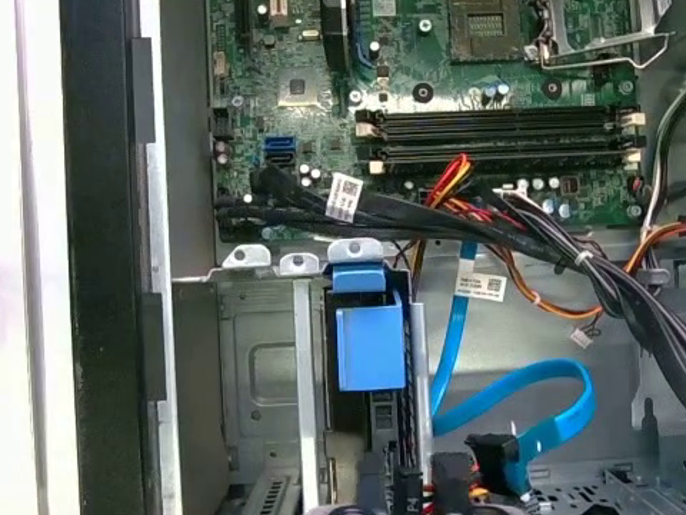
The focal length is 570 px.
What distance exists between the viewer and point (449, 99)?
321mm

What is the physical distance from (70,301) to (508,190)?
214 millimetres

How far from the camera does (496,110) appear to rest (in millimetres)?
313

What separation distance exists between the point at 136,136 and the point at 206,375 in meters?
0.160

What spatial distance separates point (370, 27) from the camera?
32.4cm

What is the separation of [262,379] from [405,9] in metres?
0.229

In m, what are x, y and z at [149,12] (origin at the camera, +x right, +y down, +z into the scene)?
(-0.058, -0.074, 0.174)

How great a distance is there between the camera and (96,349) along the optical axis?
0.539 ft

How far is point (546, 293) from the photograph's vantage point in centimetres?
32.8

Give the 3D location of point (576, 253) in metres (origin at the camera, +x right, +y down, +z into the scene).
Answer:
(0.106, -0.002, 0.252)

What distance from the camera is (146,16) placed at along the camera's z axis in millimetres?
173

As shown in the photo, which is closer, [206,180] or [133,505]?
[133,505]

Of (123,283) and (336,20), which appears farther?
(336,20)

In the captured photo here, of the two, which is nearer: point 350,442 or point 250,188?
point 350,442

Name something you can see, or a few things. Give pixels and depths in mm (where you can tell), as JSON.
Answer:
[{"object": "black plastic wire plug", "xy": [405, 488]}, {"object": "disk", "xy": [370, 342], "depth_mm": 180}, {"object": "flat blue data cable", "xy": [572, 422]}]

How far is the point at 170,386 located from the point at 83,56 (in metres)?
0.099

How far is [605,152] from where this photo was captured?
0.304m

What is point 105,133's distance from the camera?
0.543ft
